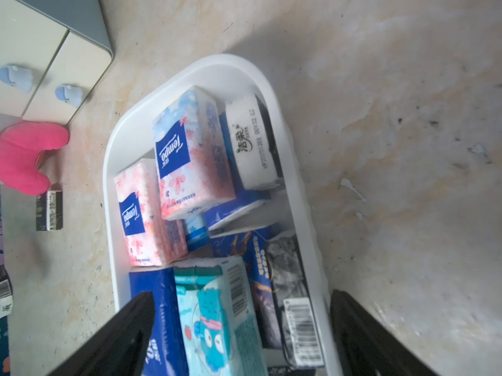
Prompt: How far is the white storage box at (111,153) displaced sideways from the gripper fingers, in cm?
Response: left by 10.7

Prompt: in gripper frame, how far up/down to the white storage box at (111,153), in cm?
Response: up by 2.9

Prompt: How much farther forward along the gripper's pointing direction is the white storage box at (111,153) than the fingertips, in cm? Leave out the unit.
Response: 11.1

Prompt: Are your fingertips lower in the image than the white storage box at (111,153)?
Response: yes

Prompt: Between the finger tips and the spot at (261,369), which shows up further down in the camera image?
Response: the spot at (261,369)

